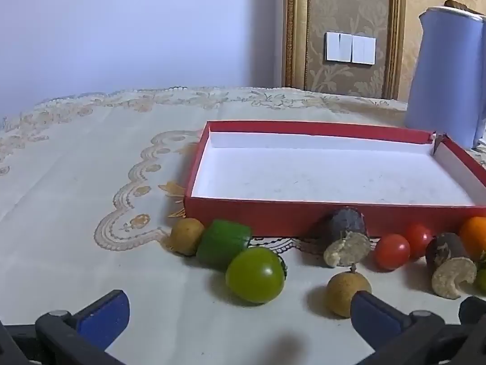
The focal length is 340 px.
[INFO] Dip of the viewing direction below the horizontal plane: 28 deg
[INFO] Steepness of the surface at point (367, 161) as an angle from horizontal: 2 deg
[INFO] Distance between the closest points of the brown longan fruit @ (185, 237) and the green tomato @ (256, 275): 4.3 cm
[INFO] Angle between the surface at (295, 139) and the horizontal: 72 deg
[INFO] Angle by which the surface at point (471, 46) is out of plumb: 5 deg
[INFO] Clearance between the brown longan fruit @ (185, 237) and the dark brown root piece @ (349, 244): 8.6 cm
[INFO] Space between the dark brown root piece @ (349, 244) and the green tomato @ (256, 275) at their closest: 4.0 cm
